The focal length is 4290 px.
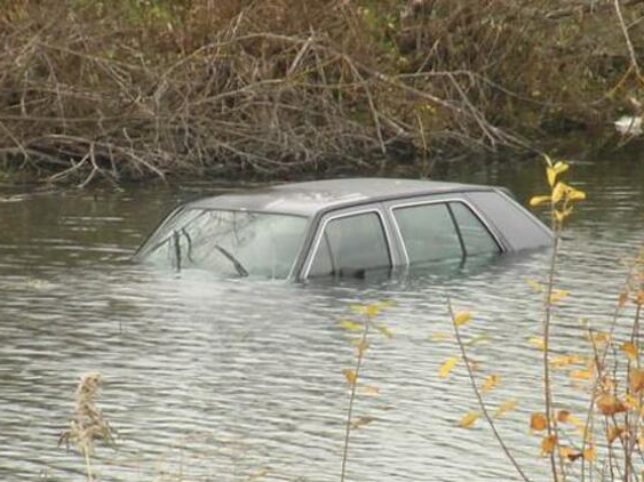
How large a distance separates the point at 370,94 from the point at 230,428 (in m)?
32.1

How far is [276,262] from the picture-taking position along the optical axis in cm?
3413

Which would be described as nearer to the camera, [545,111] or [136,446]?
[136,446]

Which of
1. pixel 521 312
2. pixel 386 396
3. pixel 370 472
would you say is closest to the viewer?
pixel 370 472

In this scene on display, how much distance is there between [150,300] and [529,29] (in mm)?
31429

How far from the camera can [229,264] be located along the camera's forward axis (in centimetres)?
3407

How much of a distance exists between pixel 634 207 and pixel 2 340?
18294mm

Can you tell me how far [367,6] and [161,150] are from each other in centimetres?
1235

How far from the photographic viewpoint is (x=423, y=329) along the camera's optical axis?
3038cm

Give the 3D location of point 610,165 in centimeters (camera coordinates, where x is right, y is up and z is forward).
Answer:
(390, 103, 5803)

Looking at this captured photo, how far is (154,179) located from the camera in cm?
5270

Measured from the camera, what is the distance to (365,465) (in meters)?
21.8

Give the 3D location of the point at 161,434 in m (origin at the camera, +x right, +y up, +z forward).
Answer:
(-0.87, -1.05, 23.18)

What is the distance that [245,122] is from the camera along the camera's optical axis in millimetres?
54400

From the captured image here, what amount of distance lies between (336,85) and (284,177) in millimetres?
1354

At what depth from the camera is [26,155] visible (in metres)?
50.6

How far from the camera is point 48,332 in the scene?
3013 centimetres

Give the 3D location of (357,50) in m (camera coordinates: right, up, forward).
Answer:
(0.47, 2.54, 57.29)

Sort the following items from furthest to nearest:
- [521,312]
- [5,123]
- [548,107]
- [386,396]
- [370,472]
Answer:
1. [548,107]
2. [5,123]
3. [521,312]
4. [386,396]
5. [370,472]

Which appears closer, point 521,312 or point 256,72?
point 521,312

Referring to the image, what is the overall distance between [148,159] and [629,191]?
5991 mm

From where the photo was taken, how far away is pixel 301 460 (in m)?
21.9
